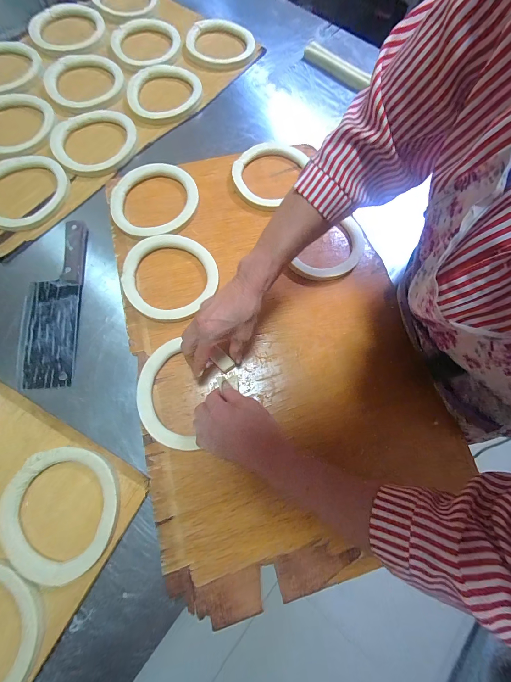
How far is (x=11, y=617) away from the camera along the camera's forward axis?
334 millimetres

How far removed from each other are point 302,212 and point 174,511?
40.9 cm

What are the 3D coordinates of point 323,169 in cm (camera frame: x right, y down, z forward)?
(7.2, -18.3, 29.3)

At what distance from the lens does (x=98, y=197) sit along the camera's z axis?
52.2cm

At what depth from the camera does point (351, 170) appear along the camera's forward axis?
288mm

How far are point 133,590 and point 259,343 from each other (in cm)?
36.0

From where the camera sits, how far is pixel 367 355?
44.5cm

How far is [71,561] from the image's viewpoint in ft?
1.108

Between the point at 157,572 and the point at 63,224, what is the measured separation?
569 mm

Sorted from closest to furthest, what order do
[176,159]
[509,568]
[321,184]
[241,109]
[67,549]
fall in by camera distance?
[509,568] → [321,184] → [67,549] → [176,159] → [241,109]

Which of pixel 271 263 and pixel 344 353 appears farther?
pixel 344 353

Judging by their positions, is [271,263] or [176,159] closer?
[271,263]

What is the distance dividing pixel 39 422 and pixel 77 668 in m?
0.299

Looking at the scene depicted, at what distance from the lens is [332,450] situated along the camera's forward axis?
402 millimetres

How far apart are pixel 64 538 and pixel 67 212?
1.718 feet

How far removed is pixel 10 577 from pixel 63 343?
30.1 centimetres

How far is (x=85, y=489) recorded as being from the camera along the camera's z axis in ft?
1.220

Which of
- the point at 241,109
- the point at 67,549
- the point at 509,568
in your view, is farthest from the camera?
the point at 241,109

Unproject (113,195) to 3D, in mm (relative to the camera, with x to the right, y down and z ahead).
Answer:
(-268, -274, 516)

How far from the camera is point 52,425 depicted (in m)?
0.400

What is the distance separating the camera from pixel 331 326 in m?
0.454

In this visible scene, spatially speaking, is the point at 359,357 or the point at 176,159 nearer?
the point at 359,357

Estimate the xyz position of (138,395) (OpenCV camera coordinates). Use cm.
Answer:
(-16.6, 7.8, 39.1)
